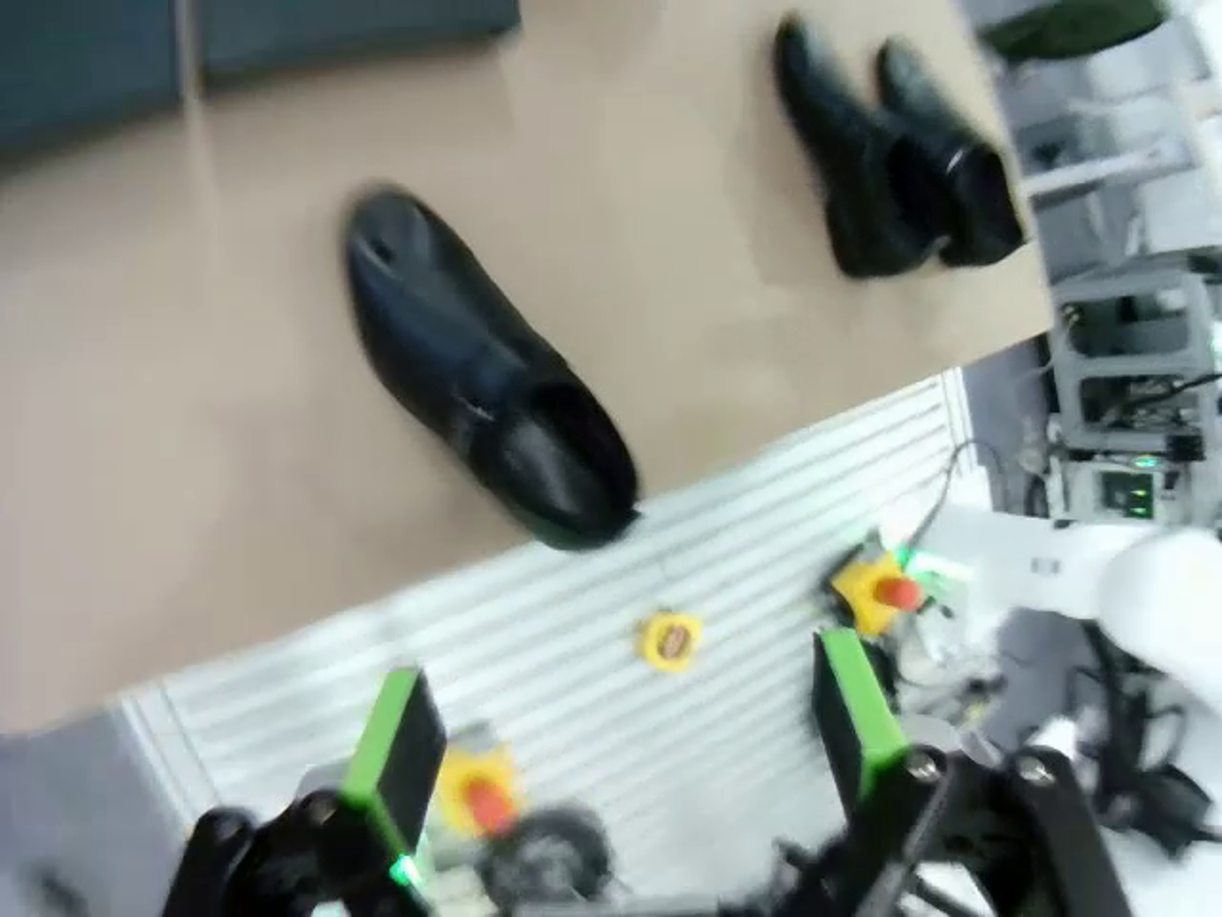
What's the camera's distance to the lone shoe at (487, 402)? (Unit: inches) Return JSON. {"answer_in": 14.8}
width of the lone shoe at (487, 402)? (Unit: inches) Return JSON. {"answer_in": 3.4}
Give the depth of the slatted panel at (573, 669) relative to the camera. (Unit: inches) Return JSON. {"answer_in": 25.7}
